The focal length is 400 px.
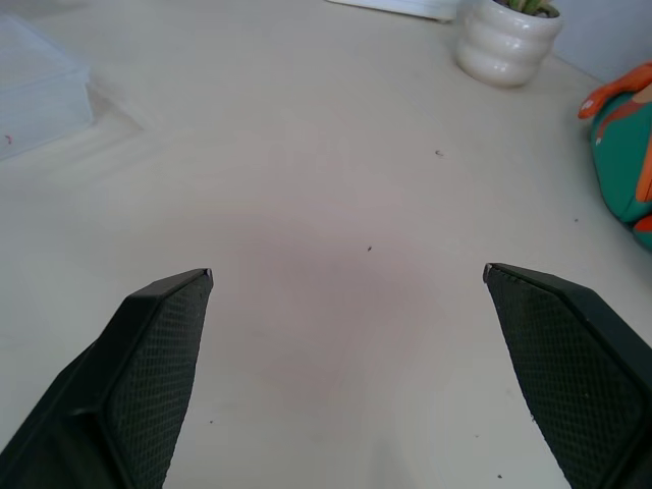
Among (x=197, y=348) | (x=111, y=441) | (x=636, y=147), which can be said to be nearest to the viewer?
(x=111, y=441)

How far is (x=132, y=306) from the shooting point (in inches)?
2.85

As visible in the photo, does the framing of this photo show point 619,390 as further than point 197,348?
No

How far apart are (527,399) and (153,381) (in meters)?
0.074

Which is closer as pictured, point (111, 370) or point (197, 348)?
point (111, 370)

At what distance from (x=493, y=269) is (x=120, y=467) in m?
0.088

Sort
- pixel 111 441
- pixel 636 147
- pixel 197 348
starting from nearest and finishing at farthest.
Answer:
pixel 111 441 < pixel 197 348 < pixel 636 147

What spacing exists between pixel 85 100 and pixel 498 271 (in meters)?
0.304

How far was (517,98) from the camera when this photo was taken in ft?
1.461

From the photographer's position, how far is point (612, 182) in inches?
12.72

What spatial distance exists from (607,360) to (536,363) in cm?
1.9

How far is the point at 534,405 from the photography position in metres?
0.081

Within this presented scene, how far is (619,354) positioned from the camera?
2.40 inches

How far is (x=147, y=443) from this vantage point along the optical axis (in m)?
0.065

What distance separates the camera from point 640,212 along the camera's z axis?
0.985ft

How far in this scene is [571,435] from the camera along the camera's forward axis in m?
0.069

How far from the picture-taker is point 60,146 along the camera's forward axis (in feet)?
0.926

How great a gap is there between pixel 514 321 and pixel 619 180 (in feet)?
1.000

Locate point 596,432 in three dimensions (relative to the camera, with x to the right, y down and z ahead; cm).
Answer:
(4.4, 3.0, 6.3)

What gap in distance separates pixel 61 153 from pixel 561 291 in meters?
0.312

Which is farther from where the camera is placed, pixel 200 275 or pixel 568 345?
pixel 200 275

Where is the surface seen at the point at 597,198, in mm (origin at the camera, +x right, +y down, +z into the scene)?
(237, -39, 341)

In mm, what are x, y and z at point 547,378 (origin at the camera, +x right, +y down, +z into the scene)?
(44, 26, 76)
